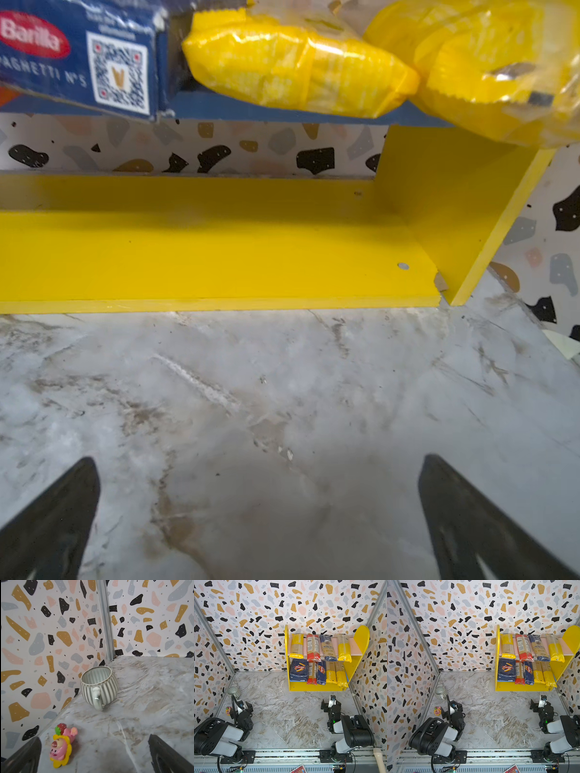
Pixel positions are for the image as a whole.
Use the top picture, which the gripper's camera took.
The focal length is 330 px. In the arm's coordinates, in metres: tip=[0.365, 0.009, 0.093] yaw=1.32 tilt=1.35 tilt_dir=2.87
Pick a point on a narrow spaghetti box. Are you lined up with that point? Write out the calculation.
Narrow spaghetti box: at (65, 50)
Going straight down, the gripper lands at: (247, 557)
Error right in the image: about -0.068 m
Error up in the image: about 0.092 m
Image right, in the arm's axes = (cos(yaw), sin(yaw)) = (cos(1.32), sin(1.32)) = (0.248, 0.969)
Image up, in the arm's axes = (-sin(yaw), cos(yaw)) = (-0.969, 0.248)
Move = error right * image right + error up * image up = -0.068 * (0.248, 0.969) + 0.092 * (-0.969, 0.248) = (-0.106, -0.043) m
Goal = tip + move = (0.365, 0.009) + (-0.106, -0.043) = (0.259, -0.034) m
Length of the move = sqrt((-0.106)^2 + (-0.043)^2) = 0.114 m
Lined up (within 0.02 m)? 0.114 >= 0.02, so no
